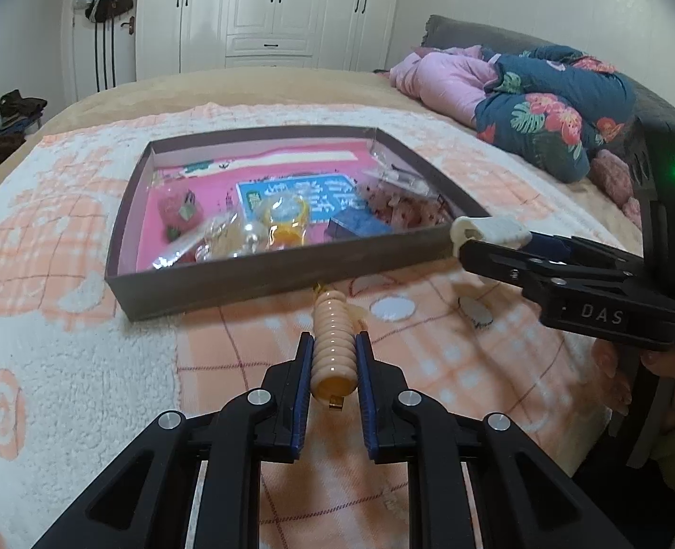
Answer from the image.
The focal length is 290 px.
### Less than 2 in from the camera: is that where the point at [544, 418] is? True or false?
False

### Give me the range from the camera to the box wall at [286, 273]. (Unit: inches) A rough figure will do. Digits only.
7

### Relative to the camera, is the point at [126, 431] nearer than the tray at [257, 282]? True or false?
True

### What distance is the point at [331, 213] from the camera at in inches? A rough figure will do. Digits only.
10

